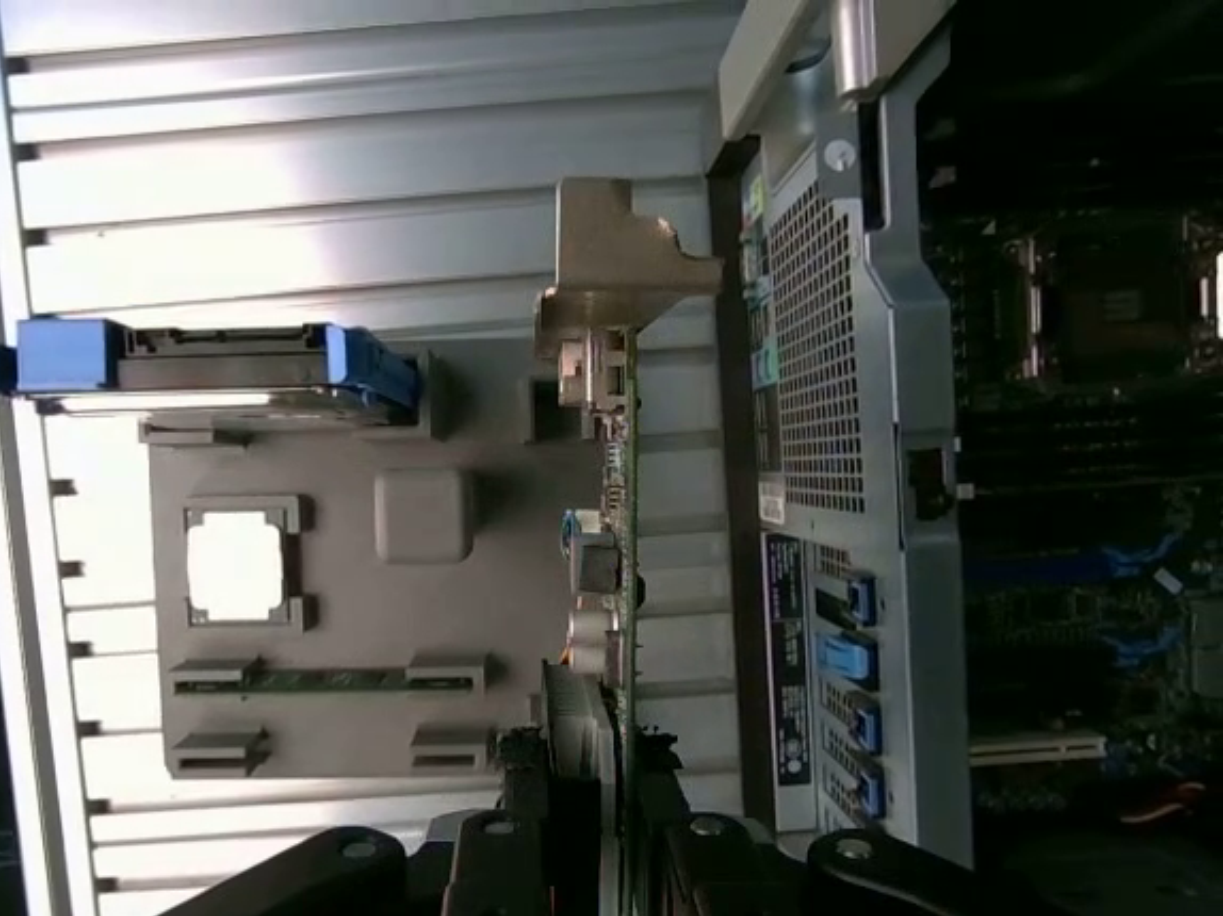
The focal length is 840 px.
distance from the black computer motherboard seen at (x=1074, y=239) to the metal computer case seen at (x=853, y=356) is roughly 19 cm
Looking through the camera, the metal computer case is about 26 cm away.
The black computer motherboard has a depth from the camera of 37 cm.
